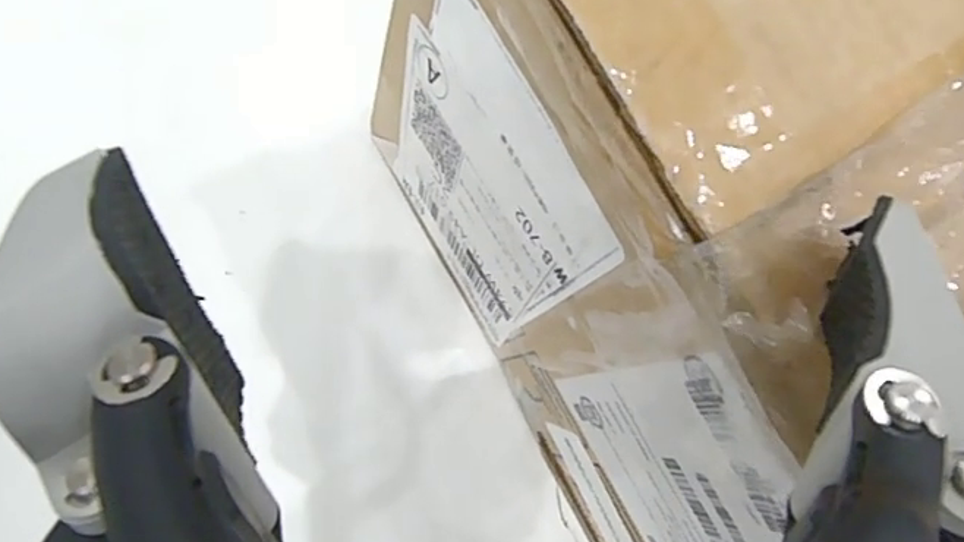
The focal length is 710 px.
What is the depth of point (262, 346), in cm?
24.5
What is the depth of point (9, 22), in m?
0.256
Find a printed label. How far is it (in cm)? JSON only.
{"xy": [488, 173], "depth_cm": 18.2}
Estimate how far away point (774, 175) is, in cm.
12.5
